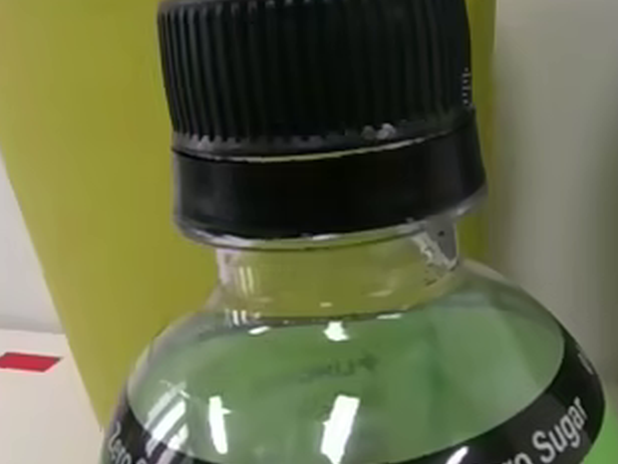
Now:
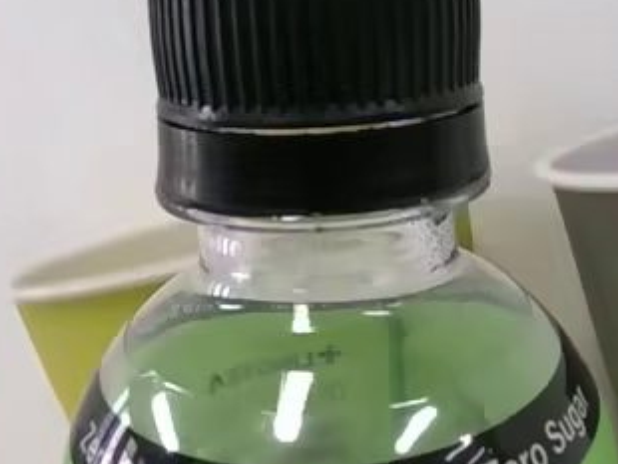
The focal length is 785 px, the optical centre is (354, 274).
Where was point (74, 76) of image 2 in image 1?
out of view
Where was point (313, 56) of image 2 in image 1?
moved
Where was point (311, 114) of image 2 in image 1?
moved
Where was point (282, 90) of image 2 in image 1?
moved
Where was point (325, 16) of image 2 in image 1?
moved
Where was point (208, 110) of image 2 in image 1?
moved
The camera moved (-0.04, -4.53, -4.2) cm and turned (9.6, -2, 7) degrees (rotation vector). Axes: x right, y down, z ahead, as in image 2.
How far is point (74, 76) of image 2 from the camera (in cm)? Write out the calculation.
Same point in image 1: out of view, so can't triangulate
Depth by eye ≈ 44.3 cm
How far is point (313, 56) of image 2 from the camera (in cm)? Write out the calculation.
Same point in image 1: it moved, so can't triangulate
Depth by eye ≈ 11.1 cm
